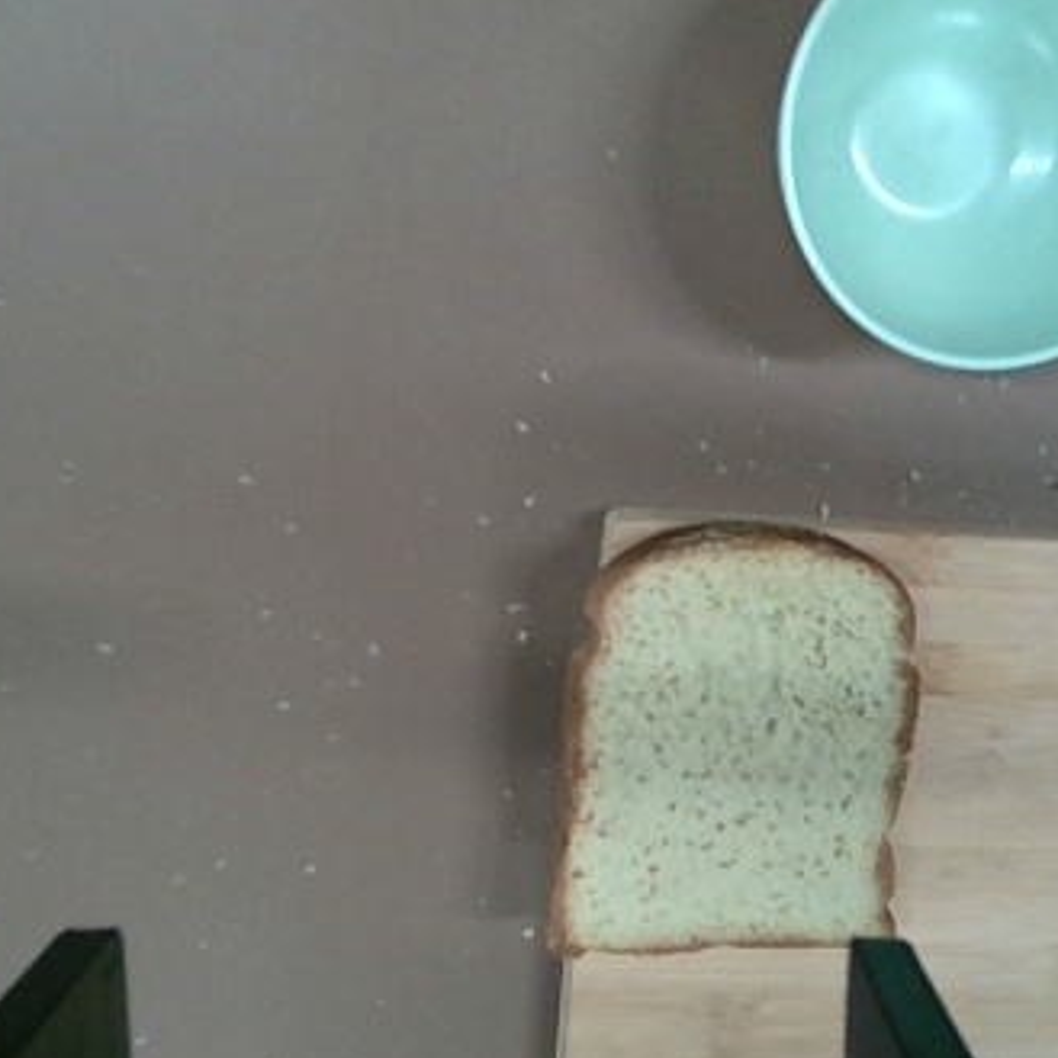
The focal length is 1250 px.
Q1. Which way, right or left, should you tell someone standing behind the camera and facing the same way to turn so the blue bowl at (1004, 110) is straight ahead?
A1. Right

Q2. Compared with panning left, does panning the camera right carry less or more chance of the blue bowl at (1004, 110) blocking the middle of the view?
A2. More

